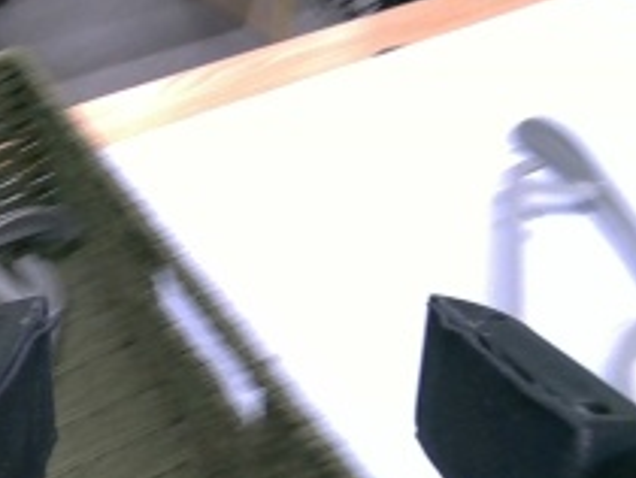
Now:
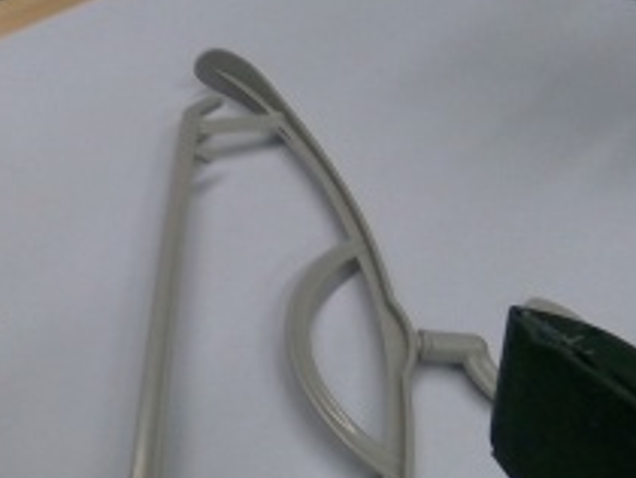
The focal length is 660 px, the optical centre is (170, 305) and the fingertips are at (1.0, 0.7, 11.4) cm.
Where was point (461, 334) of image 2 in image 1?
out of view
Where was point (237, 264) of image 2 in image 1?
[558, 313]
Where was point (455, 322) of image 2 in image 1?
out of view
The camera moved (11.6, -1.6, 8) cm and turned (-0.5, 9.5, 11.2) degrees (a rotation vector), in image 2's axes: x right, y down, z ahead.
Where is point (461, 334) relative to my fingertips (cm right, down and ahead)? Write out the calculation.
Same point in image 1: out of view, so can't triangulate
Estimated depth ≈ 26.4 cm
Right of the camera = (x - centre x) · depth / focal length = (461 - 170) · 26.4 / 660 = 11.6 cm
Down from the camera = (y - centre y) · depth / focal length = (334 - 305) · 26.4 / 660 = 1.2 cm
From the fingertips = (right, down, depth) - fingertips = (11.6, 1.2, 26.4) - (1.0, 0.7, 11.4) = (10.6, 0.5, 15.0) cm
Between the fingers? no
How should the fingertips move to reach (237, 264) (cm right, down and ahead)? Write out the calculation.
Same point in image 1: (558, 313)
Lens distortion: small
Corrected for the turn = (558, 313) rotated by (0.5, -9.5, -11.2) degrees = (418, 247)
Shift in x = 418 - 237 = 181 px
Pixels from centre = 418 - 170 = 248 px
Depth = (focal length · move right - pixels from centre · move ahead) / shift = (660 · 11.6 - 248 · 8) / 181 = (7656 - 1984) / 181 = 5672 / 181 = 31.3 cm
Right of the camera = (x - centre x) · depth / focal length = (237 - 170) · 31.3 / 660 = 3.2 cm
Down from the camera = (y - centre y) · depth / focal length = (264 - 305) · 31.3 / 660 = -1.9 cm
From the fingertips = (right, down, depth) - fingertips = (3.2, -1.9, 31.3) - (1.0, 0.7, 11.4) = (2.2, -2.6, 19.9) cm
Between the fingers? no
